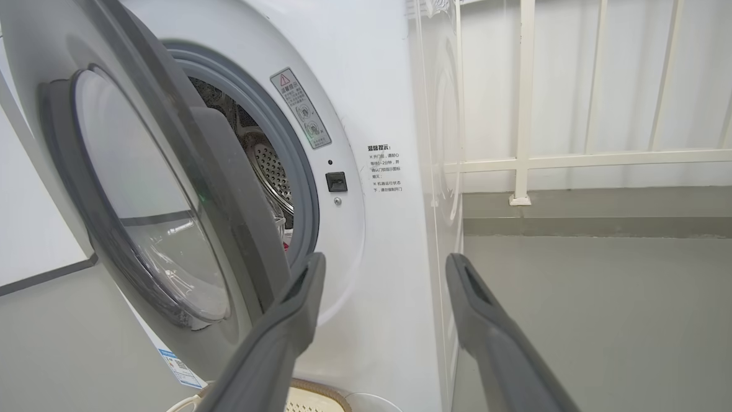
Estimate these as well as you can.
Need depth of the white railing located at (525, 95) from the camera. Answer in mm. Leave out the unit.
1094
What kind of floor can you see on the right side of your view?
It is a smooth, plain grey floor.
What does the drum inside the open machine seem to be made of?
It seems to be made of shiny metal with holes in it.
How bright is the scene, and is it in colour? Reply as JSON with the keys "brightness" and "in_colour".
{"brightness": "bright", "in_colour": true}
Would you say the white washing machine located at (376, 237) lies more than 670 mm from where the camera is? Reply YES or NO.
NO.
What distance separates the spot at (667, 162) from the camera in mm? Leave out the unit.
996
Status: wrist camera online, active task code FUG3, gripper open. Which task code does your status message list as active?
The active task code is FUG3.
